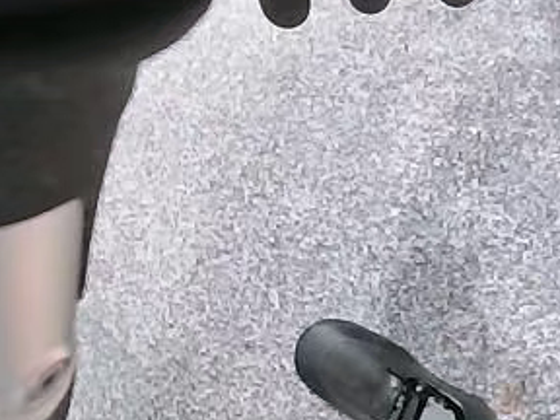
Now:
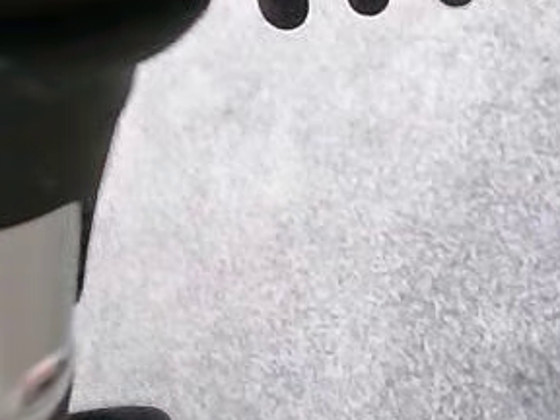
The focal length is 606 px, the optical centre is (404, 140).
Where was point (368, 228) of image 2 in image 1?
[176, 119]
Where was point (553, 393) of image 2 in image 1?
[347, 256]
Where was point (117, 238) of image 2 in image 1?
out of view
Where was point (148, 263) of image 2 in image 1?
out of view
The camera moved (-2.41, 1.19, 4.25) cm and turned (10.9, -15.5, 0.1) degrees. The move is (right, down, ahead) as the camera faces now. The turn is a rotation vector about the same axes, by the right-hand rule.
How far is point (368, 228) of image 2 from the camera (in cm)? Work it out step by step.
In image 1: (176, 119)
Lens distortion: small
Corrected for the turn = (176, 119) rotated by (-10.9, 15.5, -0.1) degrees = (349, 234)
Shift in x = 349 - 368 = -19 px
Pixels from centre = 349 - 404 = -55 px
Depth = (focal length * move right - pixels from centre * move ahead) / shift = (606 * (-2.41) - (-55) * 4.25) / (-19) = (-1460.46 - (-233.75)) / (-19) = -1226.71 / (-19) = 64.6 cm
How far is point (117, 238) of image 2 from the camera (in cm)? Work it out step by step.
In image 1: out of view, so can't triangulate
Depth by eye: about 74.2 cm
